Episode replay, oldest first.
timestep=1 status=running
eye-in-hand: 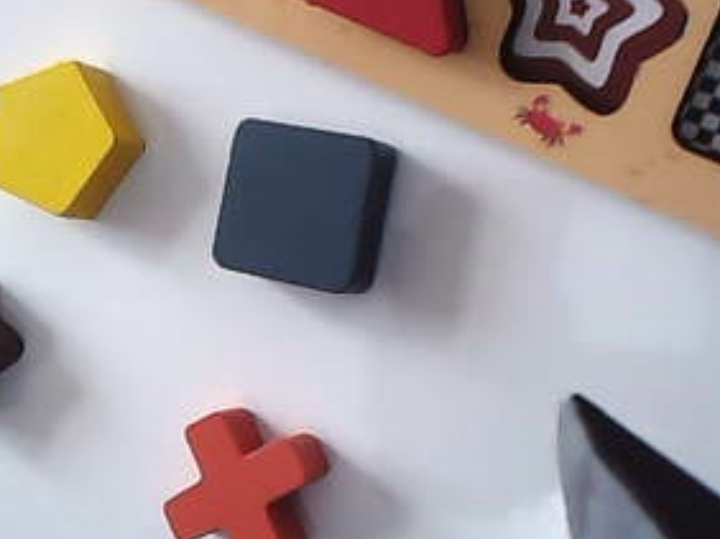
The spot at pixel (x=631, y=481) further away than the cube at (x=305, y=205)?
nope
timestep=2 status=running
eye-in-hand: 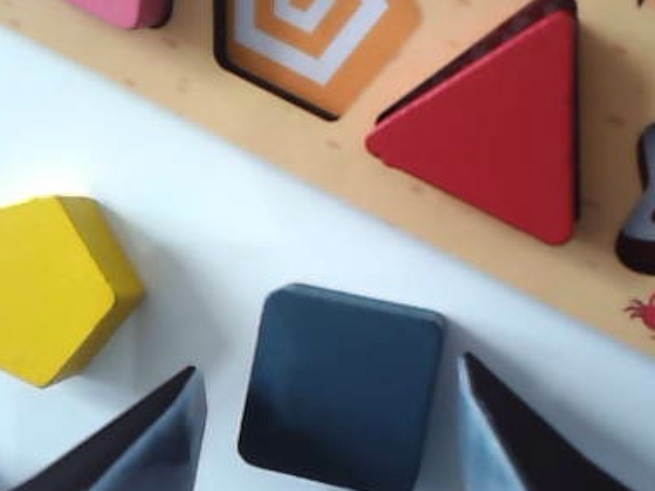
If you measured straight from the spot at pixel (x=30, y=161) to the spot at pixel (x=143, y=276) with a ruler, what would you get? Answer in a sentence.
The vector from the spot at pixel (x=30, y=161) to the spot at pixel (x=143, y=276) has a length of 1.2 in.
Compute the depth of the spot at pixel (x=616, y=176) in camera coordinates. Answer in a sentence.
From where the picture was taken, the spot at pixel (x=616, y=176) is about 4.9 in away.
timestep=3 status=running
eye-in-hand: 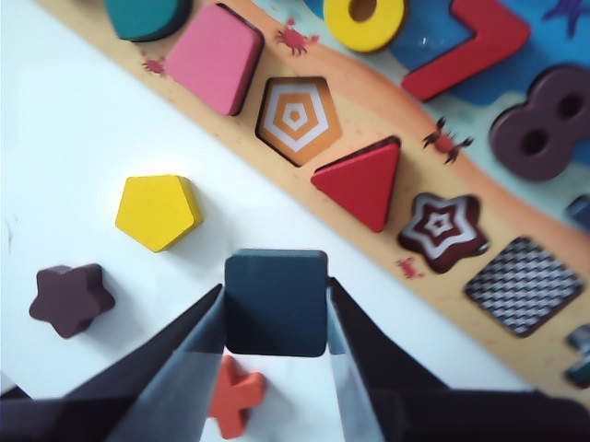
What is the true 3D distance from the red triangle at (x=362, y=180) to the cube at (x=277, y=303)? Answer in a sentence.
As the crow flies, the red triangle at (x=362, y=180) to the cube at (x=277, y=303) is 2.9 in.
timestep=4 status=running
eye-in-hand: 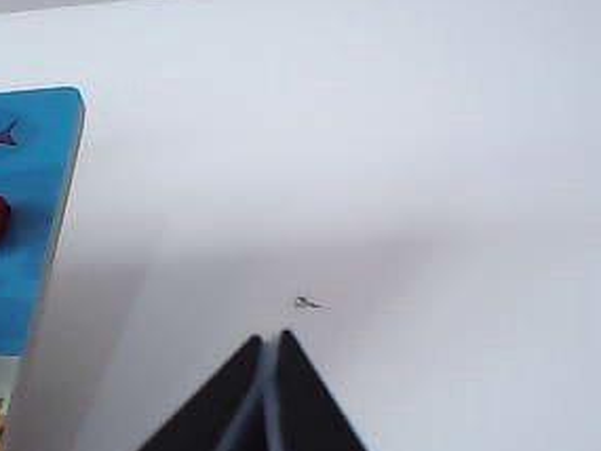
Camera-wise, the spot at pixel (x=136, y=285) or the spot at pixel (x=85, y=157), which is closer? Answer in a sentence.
Of the two, the spot at pixel (x=136, y=285) and the spot at pixel (x=85, y=157), the one nearest the camera is the spot at pixel (x=136, y=285).
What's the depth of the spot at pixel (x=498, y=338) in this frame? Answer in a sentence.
Along the camera's viewing axis, the spot at pixel (x=498, y=338) is 10.3 in out.
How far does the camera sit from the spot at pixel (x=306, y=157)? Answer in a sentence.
The distance between the lens and the spot at pixel (x=306, y=157) is 14.1 in.
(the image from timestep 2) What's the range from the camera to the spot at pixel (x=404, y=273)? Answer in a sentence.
The spot at pixel (x=404, y=273) lies at roughly 5.6 in from the camera.
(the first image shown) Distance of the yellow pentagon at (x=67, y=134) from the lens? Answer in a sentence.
Relative to the camera, the yellow pentagon at (x=67, y=134) sits at a depth of 10.2 in.
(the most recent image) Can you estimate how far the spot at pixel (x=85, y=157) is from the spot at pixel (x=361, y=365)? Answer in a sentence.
Measured in 3D, the distance from the spot at pixel (x=361, y=365) to the spot at pixel (x=85, y=157) is 6.9 in.
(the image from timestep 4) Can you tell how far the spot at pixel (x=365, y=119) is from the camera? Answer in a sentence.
Along the camera's viewing axis, the spot at pixel (x=365, y=119) is 14.8 in out.
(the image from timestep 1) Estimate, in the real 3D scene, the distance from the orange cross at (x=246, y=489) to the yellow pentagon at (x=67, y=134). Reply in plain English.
Straight-line distance, the orange cross at (x=246, y=489) to the yellow pentagon at (x=67, y=134): 3.5 in.
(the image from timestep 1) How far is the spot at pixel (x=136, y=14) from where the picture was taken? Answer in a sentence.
The range from the camera to the spot at pixel (x=136, y=14) is 10.3 in.
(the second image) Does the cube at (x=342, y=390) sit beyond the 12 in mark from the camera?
nope
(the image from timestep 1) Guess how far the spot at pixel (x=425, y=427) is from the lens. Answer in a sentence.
The distance between the lens and the spot at pixel (x=425, y=427) is 9.7 in.
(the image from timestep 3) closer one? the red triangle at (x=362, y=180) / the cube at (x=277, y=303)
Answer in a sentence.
Measured from the camera, the closer of the red triangle at (x=362, y=180) and the cube at (x=277, y=303) is the cube.
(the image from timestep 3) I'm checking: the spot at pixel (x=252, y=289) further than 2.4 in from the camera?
yep
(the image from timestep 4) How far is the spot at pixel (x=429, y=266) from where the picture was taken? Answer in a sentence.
Judging by eye, the spot at pixel (x=429, y=266) is 11.5 in from the camera.
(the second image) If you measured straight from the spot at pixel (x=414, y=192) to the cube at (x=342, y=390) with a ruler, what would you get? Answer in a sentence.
The distance of the spot at pixel (x=414, y=192) from the cube at (x=342, y=390) is about 1.4 in.
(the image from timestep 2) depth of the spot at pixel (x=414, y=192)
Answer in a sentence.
The distance between the lens and the spot at pixel (x=414, y=192) is 5.3 in.
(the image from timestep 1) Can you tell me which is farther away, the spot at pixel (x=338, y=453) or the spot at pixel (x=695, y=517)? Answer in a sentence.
Of the spot at pixel (x=338, y=453) and the spot at pixel (x=695, y=517), the more remote from the camera is the spot at pixel (x=338, y=453).
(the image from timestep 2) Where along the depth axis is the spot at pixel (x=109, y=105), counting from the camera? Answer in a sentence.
Along the camera's viewing axis, the spot at pixel (x=109, y=105) is 5.9 in out.
